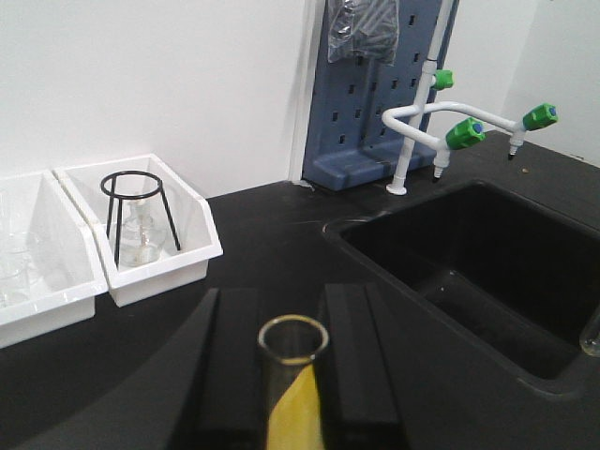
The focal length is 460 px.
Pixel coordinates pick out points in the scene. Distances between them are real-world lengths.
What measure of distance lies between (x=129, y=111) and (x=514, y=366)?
0.66 meters

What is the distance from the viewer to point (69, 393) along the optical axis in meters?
0.49

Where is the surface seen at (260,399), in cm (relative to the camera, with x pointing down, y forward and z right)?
(3.4, 8.2, -0.5)

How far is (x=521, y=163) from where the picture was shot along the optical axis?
1.26 metres

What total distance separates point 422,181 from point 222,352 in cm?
104.2

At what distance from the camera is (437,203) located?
103.7cm

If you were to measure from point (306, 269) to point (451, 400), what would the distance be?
0.66 m

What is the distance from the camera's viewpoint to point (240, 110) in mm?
847

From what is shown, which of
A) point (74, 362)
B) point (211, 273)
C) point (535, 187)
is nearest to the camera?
point (74, 362)

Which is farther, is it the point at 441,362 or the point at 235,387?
the point at 441,362

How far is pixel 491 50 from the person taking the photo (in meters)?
1.29

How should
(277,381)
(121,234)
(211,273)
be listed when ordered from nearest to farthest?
(277,381) < (121,234) < (211,273)

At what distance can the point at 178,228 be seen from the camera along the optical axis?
70.6 centimetres

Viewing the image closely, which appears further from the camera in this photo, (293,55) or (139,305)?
(293,55)

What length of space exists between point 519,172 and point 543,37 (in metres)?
0.44

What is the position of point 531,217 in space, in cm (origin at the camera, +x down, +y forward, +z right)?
(2.4, 104.1, 53.8)

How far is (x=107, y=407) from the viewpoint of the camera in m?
0.07

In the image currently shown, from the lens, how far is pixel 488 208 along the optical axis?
111.5 centimetres

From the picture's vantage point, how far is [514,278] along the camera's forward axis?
3.613 feet

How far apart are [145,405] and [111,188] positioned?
626 mm

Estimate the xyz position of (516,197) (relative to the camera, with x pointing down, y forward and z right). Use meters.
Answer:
(-0.021, 1.071, 0.520)

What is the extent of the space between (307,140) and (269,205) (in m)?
0.17

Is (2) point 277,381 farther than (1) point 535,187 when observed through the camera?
No
